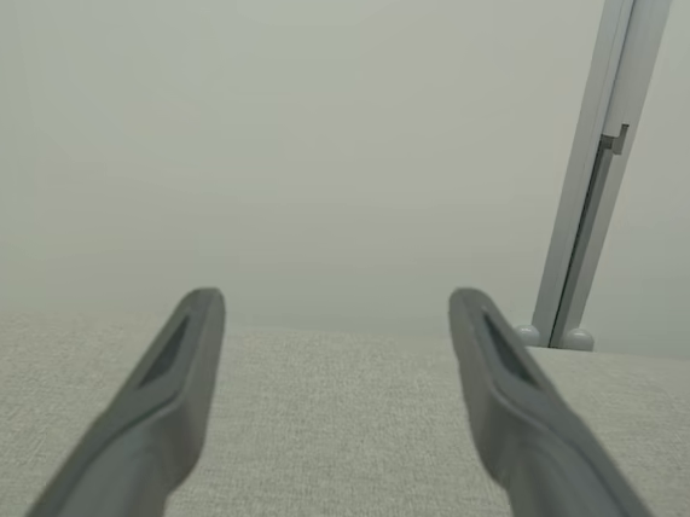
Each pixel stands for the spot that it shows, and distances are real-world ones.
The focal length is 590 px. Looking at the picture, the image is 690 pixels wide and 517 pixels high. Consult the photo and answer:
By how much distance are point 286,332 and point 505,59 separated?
1.306ft

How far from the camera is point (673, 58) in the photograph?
0.637 metres

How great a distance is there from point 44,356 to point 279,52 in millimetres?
408

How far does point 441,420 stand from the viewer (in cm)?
35.2

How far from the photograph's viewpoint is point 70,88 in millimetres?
677

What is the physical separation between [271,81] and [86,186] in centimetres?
26.1

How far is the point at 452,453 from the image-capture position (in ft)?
1.059

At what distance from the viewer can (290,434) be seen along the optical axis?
332mm

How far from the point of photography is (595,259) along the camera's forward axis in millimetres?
729

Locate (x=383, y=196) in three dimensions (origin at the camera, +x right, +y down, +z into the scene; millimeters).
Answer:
(46, -74, 707)

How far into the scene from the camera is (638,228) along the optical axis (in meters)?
0.710

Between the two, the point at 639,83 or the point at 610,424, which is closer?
the point at 610,424

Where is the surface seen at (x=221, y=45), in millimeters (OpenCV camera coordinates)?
(-134, -234, 652)

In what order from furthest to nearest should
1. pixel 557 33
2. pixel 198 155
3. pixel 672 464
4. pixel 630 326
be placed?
pixel 630 326
pixel 198 155
pixel 557 33
pixel 672 464

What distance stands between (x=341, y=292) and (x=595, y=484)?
27.13 inches

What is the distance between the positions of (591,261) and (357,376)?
17.79 inches

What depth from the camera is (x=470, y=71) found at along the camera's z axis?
651 mm

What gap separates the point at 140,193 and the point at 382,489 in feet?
1.765

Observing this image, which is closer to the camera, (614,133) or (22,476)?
(22,476)

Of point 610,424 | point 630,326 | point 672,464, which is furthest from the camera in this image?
point 630,326

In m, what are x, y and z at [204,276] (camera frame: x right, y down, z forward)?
(-0.177, 0.022, 0.755)

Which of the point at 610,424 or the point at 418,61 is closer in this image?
the point at 610,424

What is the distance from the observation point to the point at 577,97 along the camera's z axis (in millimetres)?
655
